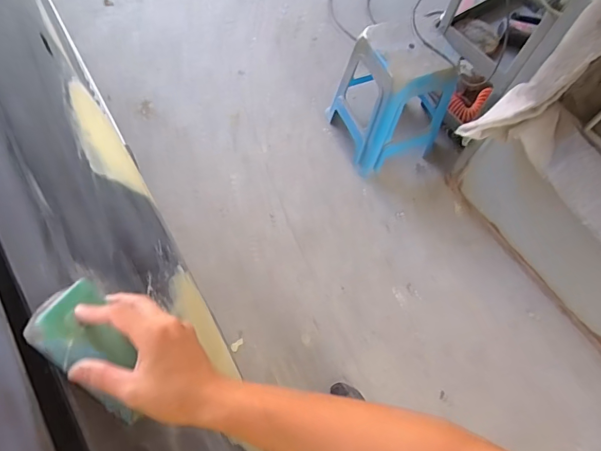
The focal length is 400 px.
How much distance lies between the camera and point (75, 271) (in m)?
0.44

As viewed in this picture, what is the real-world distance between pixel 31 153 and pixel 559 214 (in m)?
1.26

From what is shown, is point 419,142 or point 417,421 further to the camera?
point 419,142

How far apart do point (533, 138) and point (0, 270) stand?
1.20m

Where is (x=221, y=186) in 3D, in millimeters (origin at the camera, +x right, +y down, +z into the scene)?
(-303, -150, 1558)

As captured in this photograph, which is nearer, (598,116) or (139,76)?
(598,116)

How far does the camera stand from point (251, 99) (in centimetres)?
178.7

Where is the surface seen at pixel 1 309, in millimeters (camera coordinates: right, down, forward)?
(-261, 74, 357)

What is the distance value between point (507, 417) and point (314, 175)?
1.09m

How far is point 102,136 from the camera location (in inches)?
26.46

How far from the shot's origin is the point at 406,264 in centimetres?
150.0

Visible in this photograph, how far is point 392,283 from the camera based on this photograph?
1.47 metres

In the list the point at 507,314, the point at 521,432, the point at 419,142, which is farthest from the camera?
the point at 419,142

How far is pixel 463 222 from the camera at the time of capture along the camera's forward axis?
156.8 centimetres

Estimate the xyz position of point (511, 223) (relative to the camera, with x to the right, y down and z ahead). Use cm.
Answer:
(74.8, -0.7, 142.0)

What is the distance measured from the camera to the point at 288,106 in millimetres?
1777

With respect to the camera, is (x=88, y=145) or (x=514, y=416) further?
(x=514, y=416)

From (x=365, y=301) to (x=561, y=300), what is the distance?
2.252 feet

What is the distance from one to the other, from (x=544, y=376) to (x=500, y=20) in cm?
126.1

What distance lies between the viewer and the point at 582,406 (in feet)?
4.52

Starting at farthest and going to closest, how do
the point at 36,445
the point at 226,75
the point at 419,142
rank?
1. the point at 226,75
2. the point at 419,142
3. the point at 36,445

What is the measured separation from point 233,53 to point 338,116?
1.990 ft

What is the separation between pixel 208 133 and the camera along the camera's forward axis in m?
1.67
